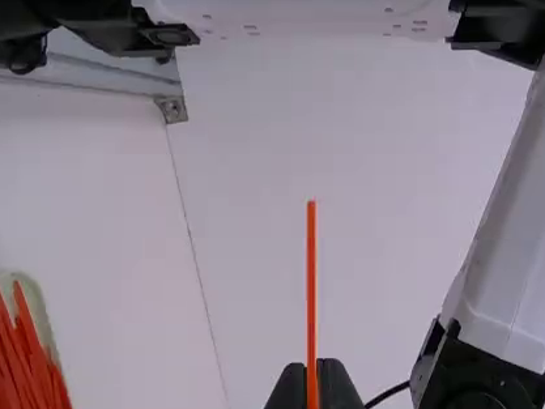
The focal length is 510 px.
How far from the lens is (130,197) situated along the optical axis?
670 mm

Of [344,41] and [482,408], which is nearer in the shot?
[482,408]

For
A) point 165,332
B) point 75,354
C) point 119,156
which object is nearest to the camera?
point 75,354

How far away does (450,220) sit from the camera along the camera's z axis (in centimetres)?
79.8

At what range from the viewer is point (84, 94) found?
1.965ft

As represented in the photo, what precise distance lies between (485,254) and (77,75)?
436 mm

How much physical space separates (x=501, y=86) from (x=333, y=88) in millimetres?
256

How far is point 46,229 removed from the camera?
0.493 meters

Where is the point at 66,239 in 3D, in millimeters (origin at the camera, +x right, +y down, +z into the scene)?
(-202, 35, 520)

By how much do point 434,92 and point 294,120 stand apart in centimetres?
22.0

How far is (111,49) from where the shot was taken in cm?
35.4

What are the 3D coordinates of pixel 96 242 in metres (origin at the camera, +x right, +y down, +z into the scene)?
(-0.190, 0.041, 0.573)

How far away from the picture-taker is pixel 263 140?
817mm

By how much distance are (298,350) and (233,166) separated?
328 mm

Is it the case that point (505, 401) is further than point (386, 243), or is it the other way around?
point (386, 243)

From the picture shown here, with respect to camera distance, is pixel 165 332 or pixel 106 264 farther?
pixel 165 332

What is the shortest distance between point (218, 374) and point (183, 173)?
0.347 meters

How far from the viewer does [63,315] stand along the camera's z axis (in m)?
0.496

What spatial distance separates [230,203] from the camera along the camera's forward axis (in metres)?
0.839

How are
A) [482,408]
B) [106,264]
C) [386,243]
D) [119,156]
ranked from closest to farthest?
[482,408]
[106,264]
[119,156]
[386,243]

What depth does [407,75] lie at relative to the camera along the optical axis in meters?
0.772

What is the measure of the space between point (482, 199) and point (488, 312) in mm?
574

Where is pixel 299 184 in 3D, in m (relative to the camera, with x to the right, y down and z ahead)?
(0.045, -0.031, 0.820)
